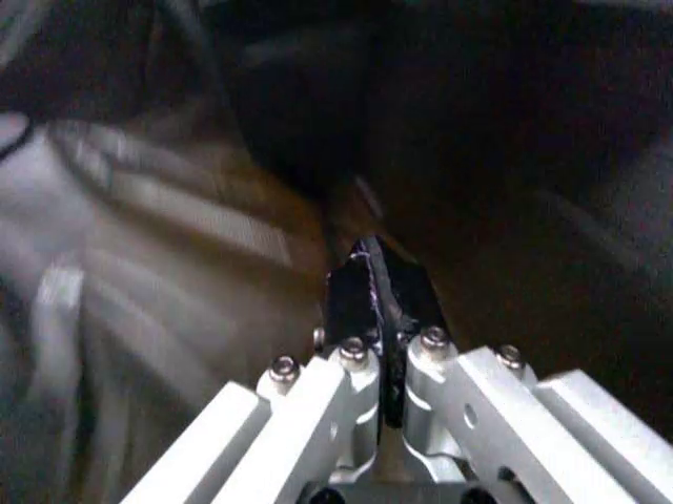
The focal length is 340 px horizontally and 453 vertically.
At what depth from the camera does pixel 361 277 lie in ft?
0.393

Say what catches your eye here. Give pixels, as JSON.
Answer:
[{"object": "black film", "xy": [380, 275]}]
